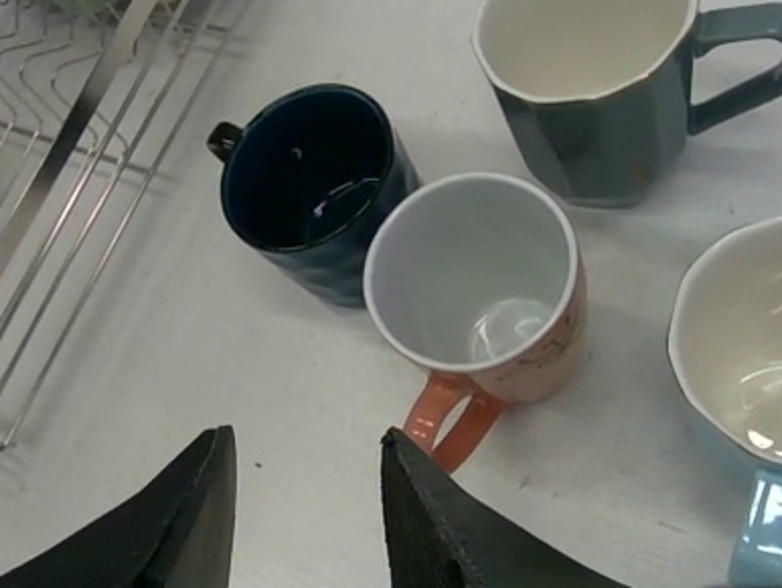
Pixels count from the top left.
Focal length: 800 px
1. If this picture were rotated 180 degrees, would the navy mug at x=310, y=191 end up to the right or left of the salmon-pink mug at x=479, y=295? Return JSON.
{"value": "right"}
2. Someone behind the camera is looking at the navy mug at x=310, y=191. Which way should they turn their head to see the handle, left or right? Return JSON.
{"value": "right"}
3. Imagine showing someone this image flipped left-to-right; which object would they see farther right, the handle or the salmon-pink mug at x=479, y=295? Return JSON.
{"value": "the salmon-pink mug"}
